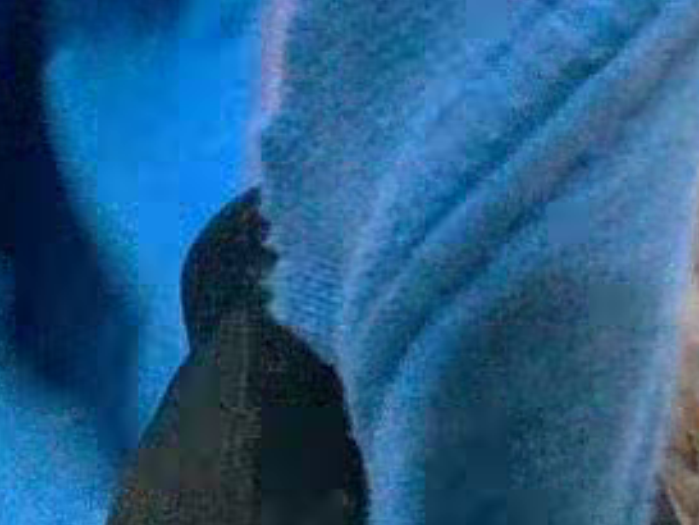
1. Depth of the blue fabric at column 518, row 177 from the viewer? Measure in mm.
55
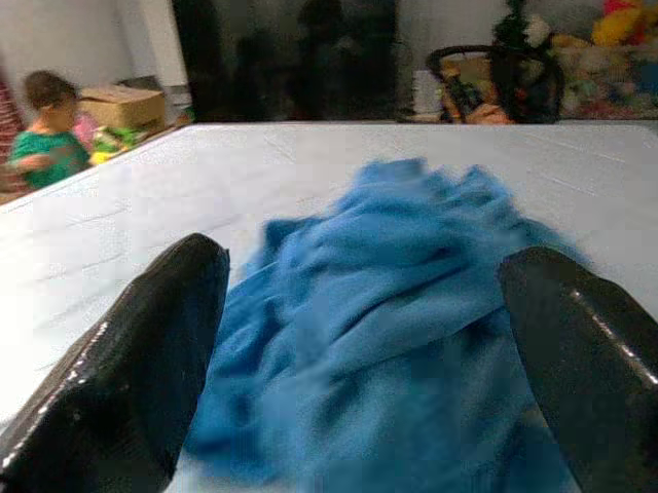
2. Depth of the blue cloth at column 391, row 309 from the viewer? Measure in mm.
145
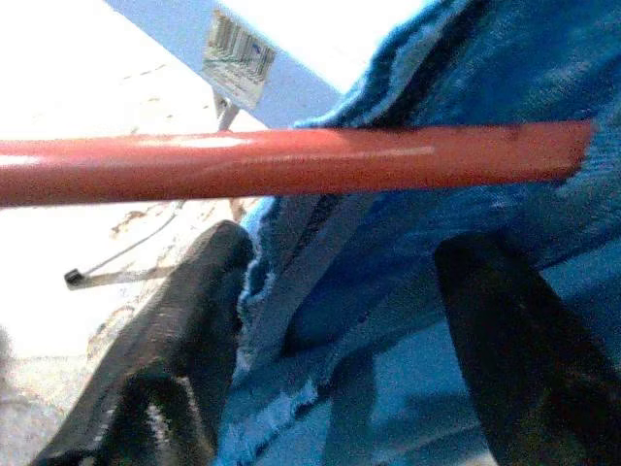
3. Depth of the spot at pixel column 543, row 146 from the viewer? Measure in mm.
63
